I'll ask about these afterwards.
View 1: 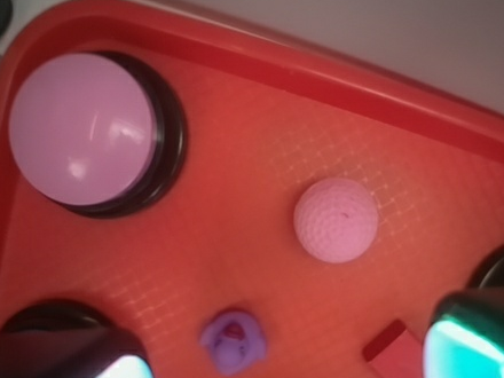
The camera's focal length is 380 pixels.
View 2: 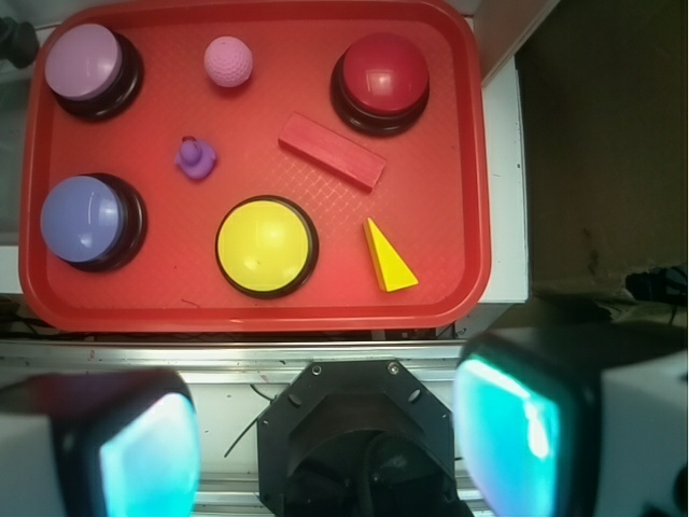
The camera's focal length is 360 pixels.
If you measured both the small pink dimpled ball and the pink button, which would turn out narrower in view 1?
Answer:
small pink dimpled ball
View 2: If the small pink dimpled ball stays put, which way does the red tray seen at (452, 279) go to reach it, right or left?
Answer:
left
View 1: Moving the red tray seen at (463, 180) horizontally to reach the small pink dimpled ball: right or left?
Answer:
left
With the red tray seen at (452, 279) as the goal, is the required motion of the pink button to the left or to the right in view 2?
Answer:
right
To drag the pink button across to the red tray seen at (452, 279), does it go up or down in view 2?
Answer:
down
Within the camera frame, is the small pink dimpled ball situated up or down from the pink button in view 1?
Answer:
down
